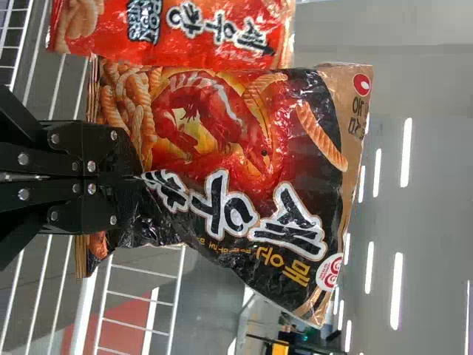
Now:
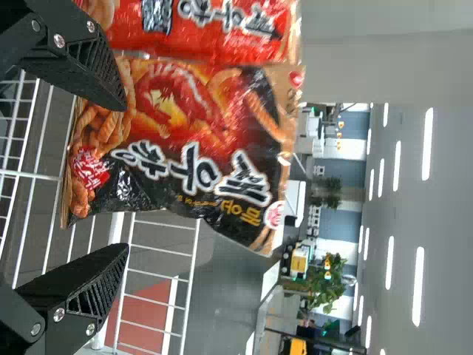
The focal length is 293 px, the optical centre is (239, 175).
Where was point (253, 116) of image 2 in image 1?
moved
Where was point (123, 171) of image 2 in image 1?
moved
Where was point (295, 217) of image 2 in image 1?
hidden
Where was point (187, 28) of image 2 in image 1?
[176, 39]
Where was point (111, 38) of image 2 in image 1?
[94, 45]
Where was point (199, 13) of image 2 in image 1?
[189, 24]
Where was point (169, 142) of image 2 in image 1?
moved
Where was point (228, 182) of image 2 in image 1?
moved
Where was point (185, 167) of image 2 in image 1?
moved
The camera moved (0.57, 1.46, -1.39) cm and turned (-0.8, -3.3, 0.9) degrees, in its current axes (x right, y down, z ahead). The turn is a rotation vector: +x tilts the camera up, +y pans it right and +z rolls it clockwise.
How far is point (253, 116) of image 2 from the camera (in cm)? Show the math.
Same point in image 1: it moved, so can't triangulate
Depth by eye ≈ 24.1 cm
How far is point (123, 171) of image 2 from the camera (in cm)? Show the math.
Same point in image 1: it moved, so can't triangulate
Depth by eye ≈ 24.9 cm
